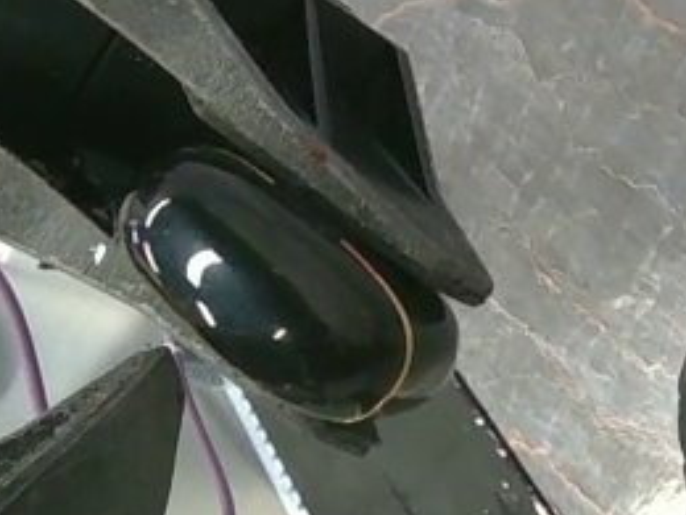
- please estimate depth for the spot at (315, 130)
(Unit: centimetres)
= 17
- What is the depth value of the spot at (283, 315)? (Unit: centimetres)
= 14
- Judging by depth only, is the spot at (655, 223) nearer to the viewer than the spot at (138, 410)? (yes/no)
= no
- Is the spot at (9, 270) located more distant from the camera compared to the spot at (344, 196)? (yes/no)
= yes
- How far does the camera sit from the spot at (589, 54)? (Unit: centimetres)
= 46
